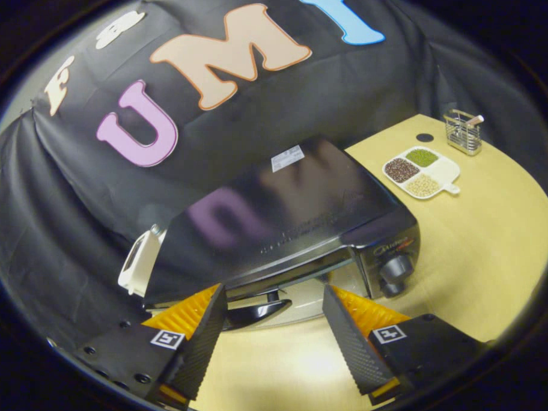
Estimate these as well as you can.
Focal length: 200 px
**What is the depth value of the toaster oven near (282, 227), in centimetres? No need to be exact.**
17

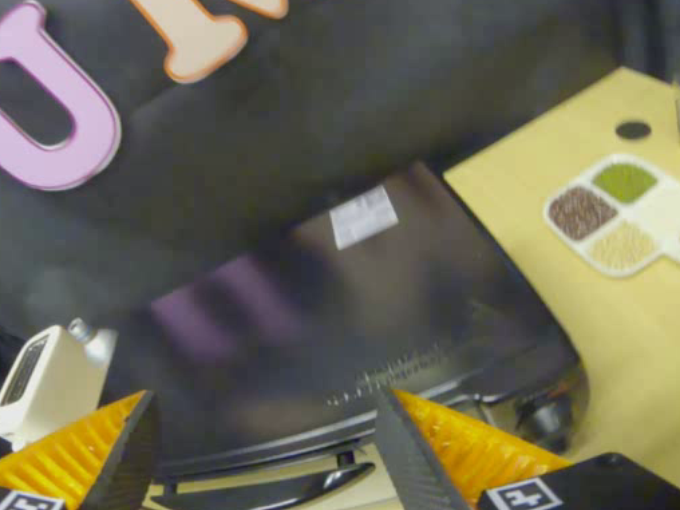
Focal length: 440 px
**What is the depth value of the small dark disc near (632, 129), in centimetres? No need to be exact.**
51

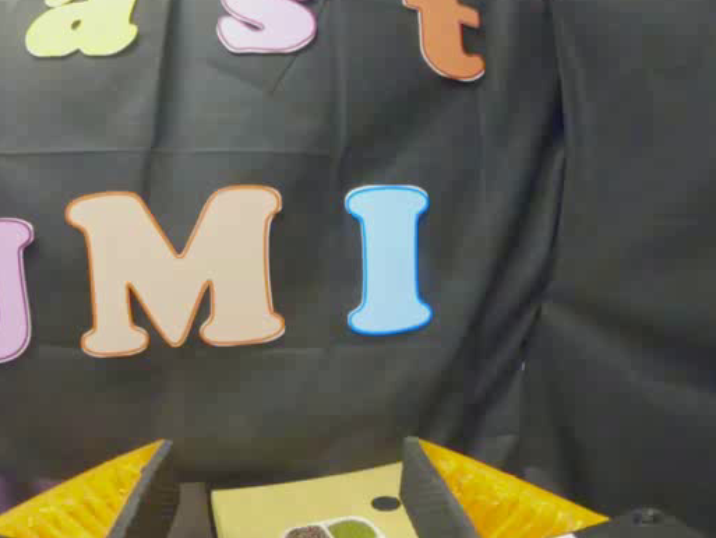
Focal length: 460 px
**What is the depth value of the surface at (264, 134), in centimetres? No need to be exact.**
76

